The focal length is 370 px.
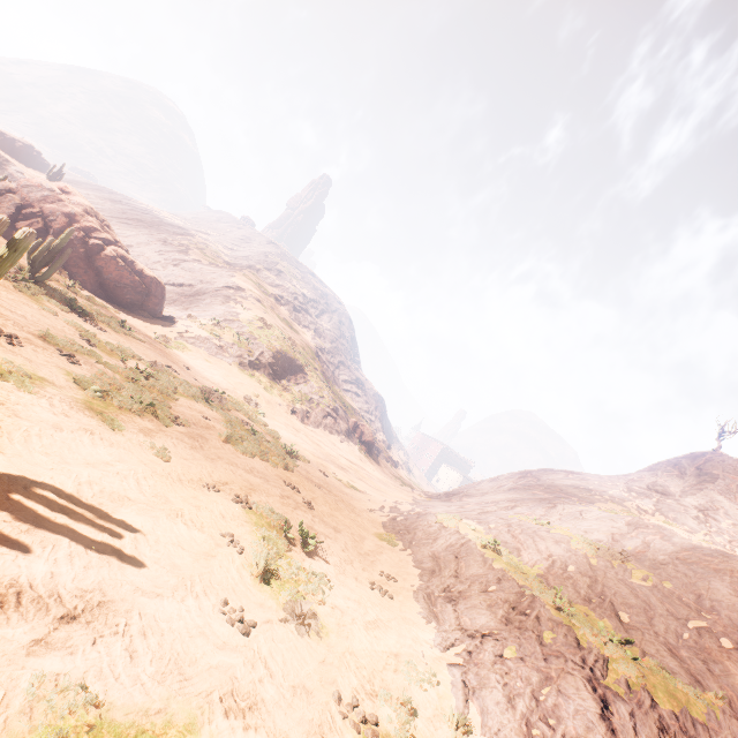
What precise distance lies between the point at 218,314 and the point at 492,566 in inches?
1358

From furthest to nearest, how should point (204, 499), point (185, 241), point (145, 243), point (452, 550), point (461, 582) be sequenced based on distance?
point (185, 241), point (145, 243), point (452, 550), point (461, 582), point (204, 499)

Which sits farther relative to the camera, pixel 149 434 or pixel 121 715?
pixel 149 434

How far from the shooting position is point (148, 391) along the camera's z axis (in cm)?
1288

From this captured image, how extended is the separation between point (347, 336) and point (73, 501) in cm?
7425

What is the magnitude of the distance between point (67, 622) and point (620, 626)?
13894 mm

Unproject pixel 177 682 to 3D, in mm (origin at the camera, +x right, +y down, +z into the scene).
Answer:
(-2205, 3596, 4238)

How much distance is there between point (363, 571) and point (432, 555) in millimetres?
3997

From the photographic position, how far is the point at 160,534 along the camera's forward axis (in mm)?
6445

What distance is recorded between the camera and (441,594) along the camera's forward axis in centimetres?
1141

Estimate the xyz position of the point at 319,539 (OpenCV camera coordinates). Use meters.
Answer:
(-1.50, 5.20, 11.27)

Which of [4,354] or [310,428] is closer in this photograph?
[4,354]

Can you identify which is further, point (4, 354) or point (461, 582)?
point (461, 582)

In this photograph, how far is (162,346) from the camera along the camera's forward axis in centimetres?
2342

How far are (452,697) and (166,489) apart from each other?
7184 mm

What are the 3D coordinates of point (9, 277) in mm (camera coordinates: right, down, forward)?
(-14008, -3575, 14391)

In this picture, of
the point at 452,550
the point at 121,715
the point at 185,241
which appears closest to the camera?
the point at 121,715

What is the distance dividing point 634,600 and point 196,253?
6148 cm

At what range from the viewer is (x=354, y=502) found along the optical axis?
1881 centimetres

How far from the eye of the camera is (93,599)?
14.8 ft

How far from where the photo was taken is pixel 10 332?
32.5 ft

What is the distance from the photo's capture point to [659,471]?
3666 centimetres

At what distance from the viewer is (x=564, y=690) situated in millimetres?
7699
